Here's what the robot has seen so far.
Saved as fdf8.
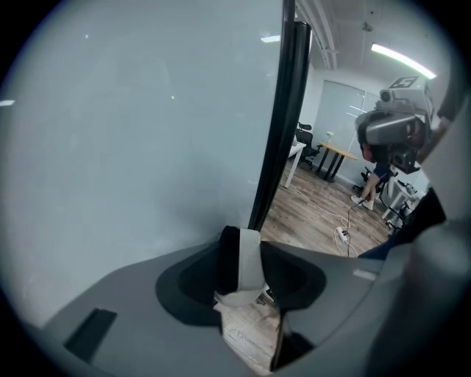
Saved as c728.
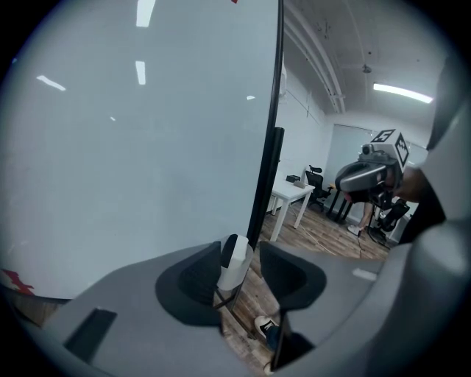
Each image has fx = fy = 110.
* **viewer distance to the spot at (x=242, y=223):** 9.4 in
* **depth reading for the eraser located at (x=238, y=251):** 6.6 in
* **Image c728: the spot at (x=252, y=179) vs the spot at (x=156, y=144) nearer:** the spot at (x=156, y=144)
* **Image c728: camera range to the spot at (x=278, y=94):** 6.5 in
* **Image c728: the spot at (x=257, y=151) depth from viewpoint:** 7.4 in
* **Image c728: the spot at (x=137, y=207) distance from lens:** 4.1 in
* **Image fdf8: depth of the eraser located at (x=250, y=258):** 3.7 in
